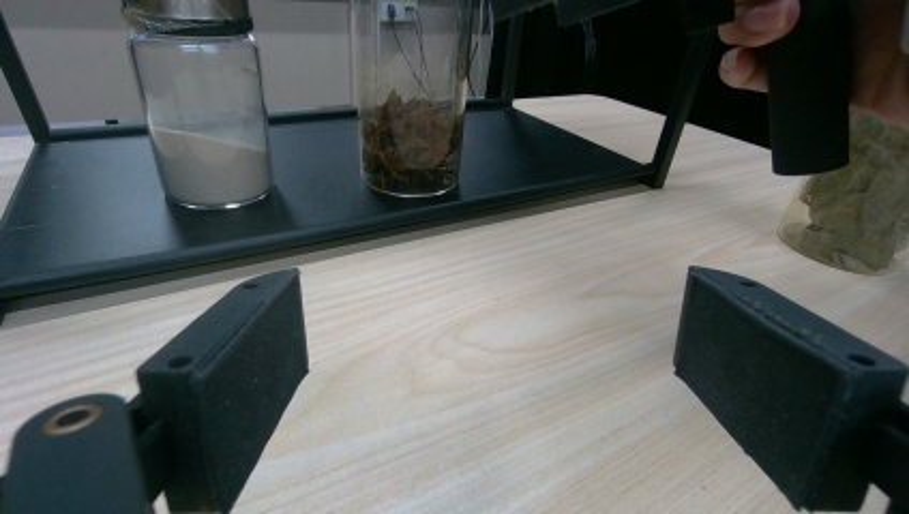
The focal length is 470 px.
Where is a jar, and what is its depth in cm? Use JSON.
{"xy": [194, 50], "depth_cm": 20.9}
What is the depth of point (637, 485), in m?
0.142
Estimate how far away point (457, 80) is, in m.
0.265
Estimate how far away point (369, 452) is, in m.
0.144
